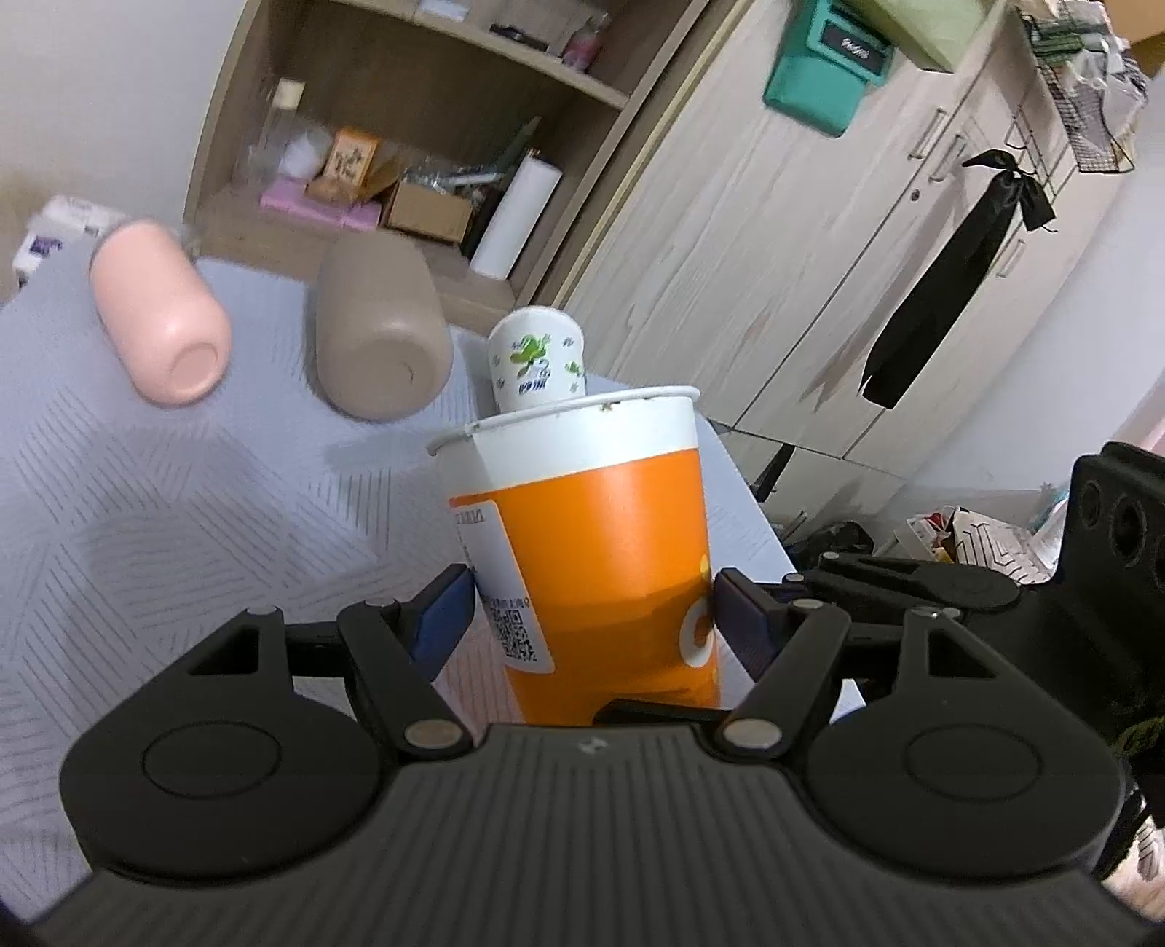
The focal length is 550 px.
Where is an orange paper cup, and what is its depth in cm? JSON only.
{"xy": [576, 504], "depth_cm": 12.4}
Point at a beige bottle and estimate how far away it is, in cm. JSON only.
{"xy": [382, 333], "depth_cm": 24.8}
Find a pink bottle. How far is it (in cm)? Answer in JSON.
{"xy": [164, 320], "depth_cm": 18.4}
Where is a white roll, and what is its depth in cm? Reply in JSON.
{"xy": [536, 179], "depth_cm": 66.2}
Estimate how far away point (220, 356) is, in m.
0.217
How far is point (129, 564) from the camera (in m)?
0.152
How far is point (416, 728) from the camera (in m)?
0.061
